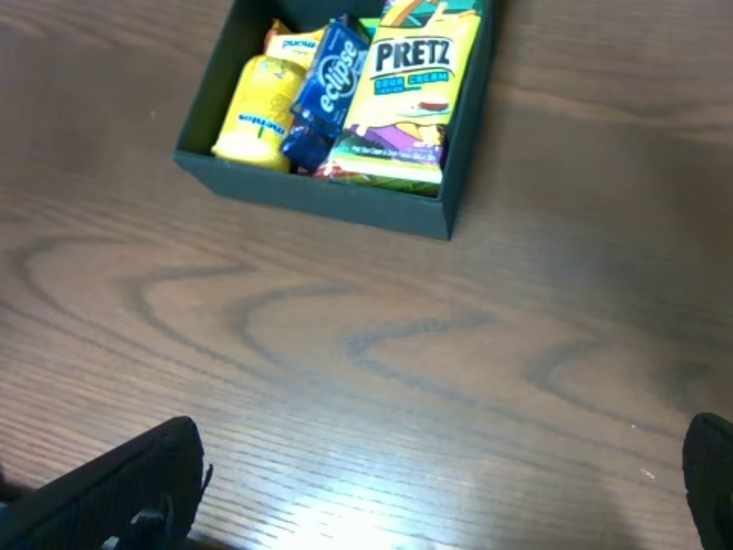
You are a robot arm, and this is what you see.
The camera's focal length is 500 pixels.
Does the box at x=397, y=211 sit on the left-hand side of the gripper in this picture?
yep

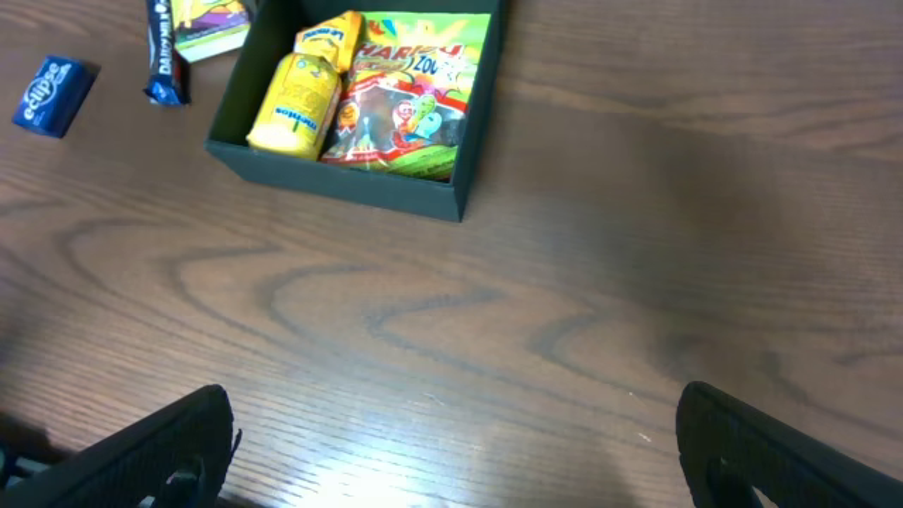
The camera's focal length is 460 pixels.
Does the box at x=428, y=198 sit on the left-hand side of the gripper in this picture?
yep

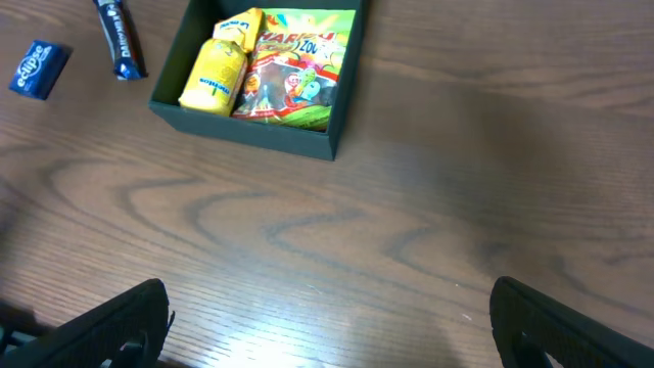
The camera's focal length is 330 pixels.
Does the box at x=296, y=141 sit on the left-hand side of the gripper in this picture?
yep

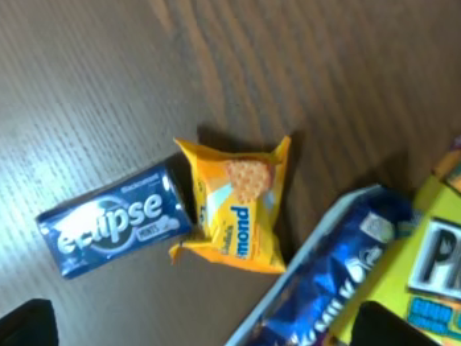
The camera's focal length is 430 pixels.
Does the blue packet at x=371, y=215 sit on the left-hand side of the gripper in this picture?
nope

